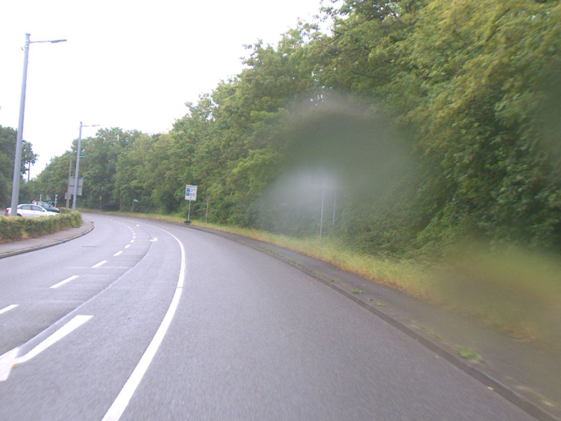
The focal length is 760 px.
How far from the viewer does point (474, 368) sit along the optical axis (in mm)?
7651

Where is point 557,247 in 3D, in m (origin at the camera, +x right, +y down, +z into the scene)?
(5.49, 0.70, 15.14)

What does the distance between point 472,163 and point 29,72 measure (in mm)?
23921

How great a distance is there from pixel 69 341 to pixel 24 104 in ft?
91.2

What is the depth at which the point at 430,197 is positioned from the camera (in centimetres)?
2086

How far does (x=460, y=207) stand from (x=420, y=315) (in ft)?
26.9

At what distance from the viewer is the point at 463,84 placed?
49.9ft

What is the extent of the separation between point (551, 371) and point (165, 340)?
4.49 meters

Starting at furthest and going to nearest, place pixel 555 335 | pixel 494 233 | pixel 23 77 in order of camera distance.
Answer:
pixel 23 77 → pixel 494 233 → pixel 555 335

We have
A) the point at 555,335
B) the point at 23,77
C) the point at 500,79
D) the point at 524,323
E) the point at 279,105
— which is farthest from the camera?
the point at 279,105

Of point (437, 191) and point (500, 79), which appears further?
point (437, 191)

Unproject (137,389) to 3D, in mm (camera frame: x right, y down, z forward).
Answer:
(-1275, 1520, 6706)

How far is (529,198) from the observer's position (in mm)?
13771

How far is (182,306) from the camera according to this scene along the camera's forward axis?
41.9 ft

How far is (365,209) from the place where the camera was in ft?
90.1

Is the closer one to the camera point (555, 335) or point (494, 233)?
point (555, 335)

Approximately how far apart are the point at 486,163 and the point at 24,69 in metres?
25.8

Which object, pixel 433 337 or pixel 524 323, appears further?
pixel 524 323

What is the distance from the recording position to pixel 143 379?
713 centimetres

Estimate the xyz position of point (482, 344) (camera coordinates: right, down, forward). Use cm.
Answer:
(234, 149, 886)

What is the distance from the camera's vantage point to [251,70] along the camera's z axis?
52.8 m

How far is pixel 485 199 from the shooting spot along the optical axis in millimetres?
15442

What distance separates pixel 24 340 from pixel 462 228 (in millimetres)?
11523
